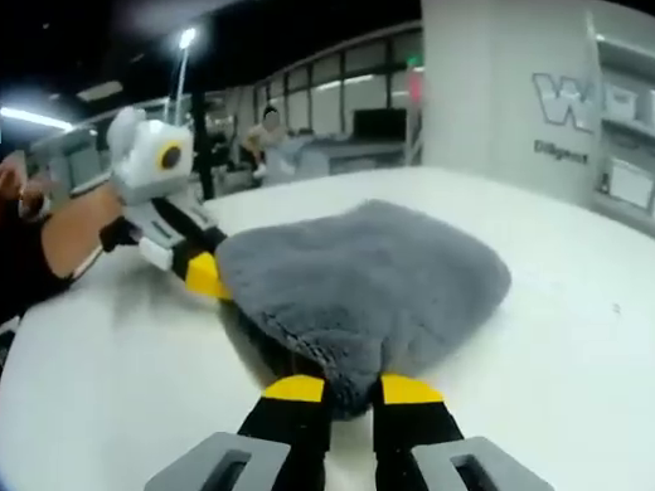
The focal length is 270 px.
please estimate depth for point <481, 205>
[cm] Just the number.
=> 48.9
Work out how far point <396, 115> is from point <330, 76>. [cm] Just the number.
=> 193.9
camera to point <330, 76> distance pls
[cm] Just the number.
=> 407.1
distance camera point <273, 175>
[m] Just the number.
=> 2.662
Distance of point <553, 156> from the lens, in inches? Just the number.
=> 66.6
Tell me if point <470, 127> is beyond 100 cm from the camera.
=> Yep
